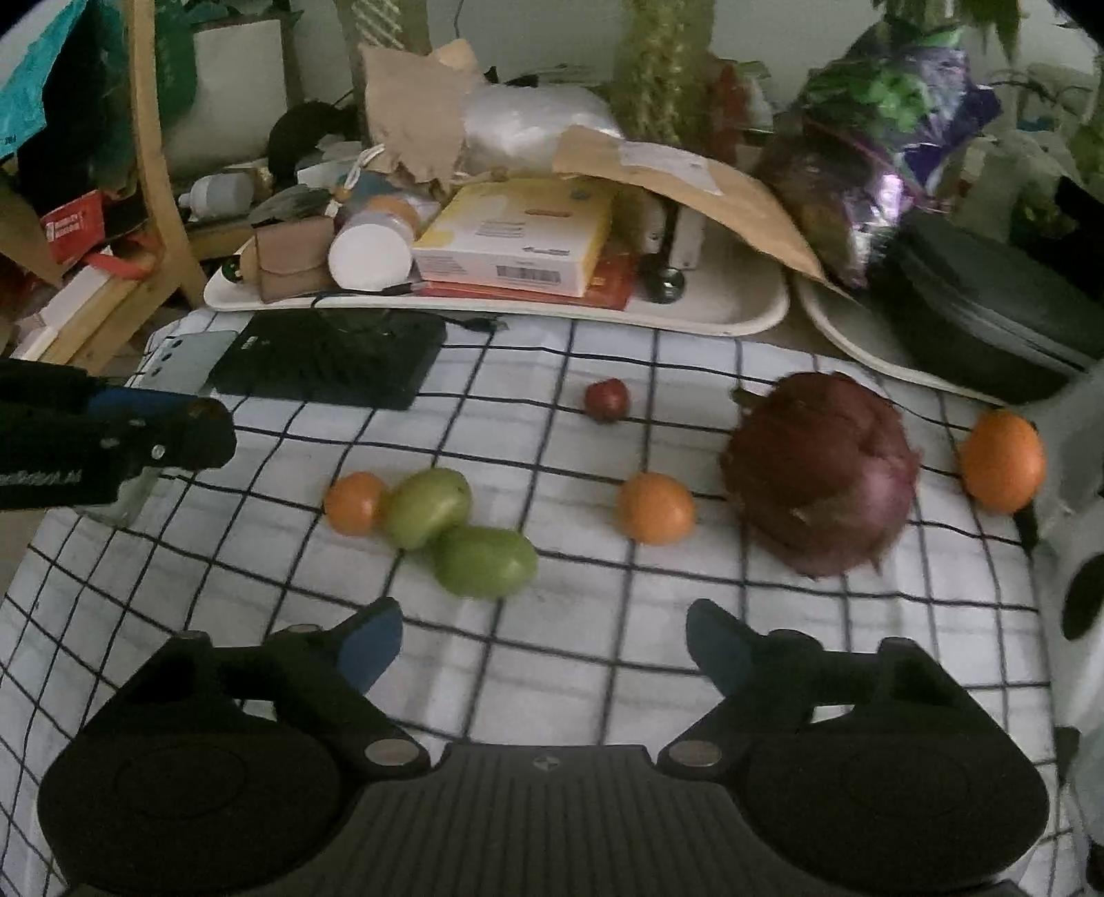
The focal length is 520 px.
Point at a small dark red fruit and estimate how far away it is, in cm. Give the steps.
Pixel: (608, 399)
Endpoints: (583, 400), (630, 400)
Size in the image = 630 - 583 = 47 px
Physical size ≈ 2.2 cm
Depth = focal length * physical size / size in the image = 520 * 2.2 / 47 = 24.3 cm
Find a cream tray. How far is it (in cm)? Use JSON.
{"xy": [725, 314], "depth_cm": 28.0}
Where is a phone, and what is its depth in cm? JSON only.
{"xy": [187, 359], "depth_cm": 28.8}
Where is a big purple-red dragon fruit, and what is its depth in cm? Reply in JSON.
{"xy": [822, 473], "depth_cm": 14.9}
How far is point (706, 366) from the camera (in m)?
0.26
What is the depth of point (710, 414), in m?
0.24
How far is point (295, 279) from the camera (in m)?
0.29
